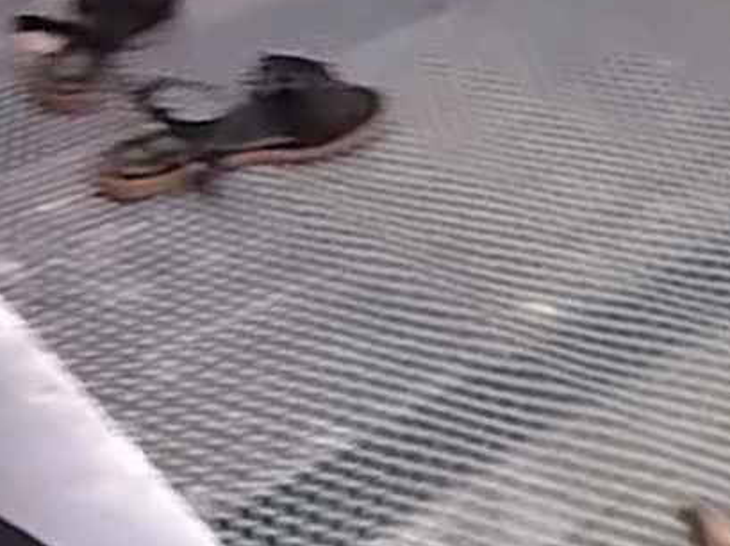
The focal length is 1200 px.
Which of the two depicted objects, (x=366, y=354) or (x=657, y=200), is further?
(x=657, y=200)

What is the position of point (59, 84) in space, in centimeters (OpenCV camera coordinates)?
(-27.4, -16.9, 106.6)

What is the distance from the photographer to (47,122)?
101.8 centimetres

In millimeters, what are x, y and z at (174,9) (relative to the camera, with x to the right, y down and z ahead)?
(-191, -262, 1199)

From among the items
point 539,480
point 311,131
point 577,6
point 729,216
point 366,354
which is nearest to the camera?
point 539,480

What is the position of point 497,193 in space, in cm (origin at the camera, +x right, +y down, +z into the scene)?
(9.9, -5.9, 92.9)

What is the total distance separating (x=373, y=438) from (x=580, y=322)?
0.594 ft

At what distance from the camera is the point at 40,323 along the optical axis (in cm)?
81.0

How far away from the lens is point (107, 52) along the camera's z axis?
1.118 m

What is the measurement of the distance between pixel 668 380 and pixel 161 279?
354 mm

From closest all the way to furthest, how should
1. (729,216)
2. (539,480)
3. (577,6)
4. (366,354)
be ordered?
(539,480) < (366,354) < (729,216) < (577,6)

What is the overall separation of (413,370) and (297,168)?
24.9 cm

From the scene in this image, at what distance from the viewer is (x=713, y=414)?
0.773 metres

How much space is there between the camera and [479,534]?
686 mm

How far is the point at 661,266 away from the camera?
34.65 inches

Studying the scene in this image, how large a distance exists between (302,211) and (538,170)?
7.28 inches

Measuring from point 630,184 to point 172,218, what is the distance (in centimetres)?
34.9

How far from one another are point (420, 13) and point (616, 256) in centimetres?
37.5

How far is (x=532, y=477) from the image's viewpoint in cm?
72.1

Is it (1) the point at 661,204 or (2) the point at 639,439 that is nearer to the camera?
(2) the point at 639,439

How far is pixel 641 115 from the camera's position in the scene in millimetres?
996

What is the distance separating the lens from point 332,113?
1.031 metres

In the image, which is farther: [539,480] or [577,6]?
[577,6]
